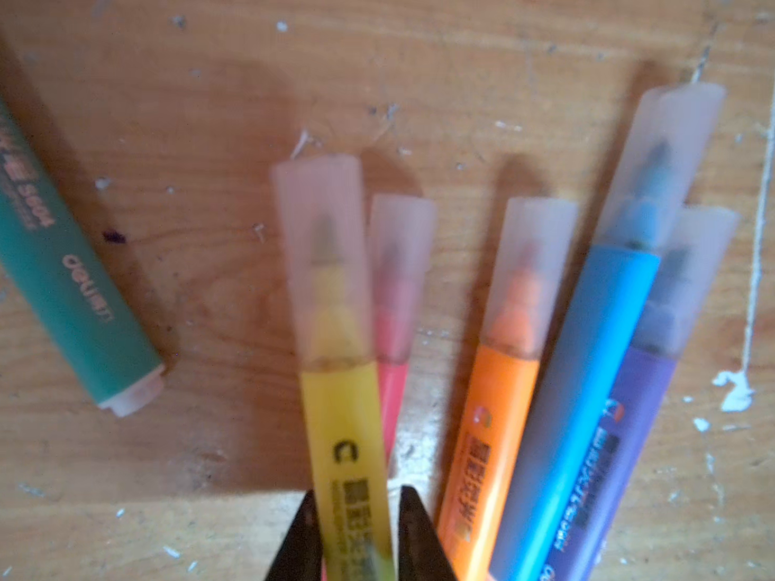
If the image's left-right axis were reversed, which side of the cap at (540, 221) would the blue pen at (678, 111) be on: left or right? left
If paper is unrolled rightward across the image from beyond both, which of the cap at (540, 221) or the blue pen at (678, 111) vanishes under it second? the blue pen
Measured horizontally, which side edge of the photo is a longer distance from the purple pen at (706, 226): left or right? left
